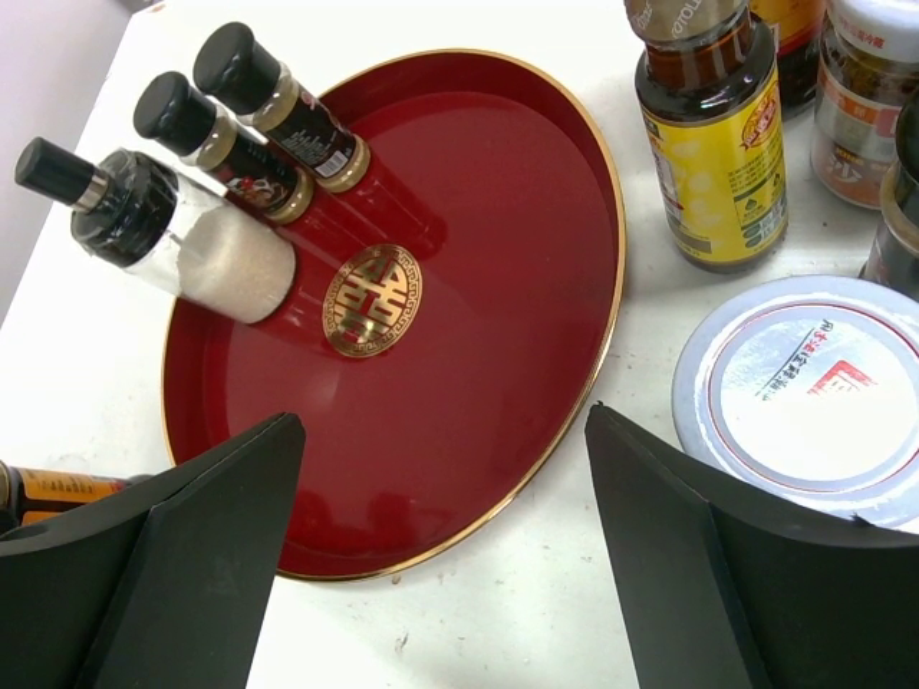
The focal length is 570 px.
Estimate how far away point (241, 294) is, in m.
0.338
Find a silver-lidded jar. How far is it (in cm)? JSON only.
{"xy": [812, 395], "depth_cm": 12.7}
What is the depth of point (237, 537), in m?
0.107
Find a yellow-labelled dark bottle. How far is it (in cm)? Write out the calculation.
Position in the image: (711, 144)
Opposite edges: (647, 138), (781, 121)
Size in pixels = √((781 - 647)² + (138 - 121)²) = 135 px
Actual size ≈ 3.9 cm
Distance = focal length · actual size / size in pixels = 570 · 3.9 / 135 = 16.5 cm
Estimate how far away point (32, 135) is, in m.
0.627
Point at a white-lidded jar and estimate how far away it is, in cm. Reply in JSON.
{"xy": [869, 81], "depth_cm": 16.4}
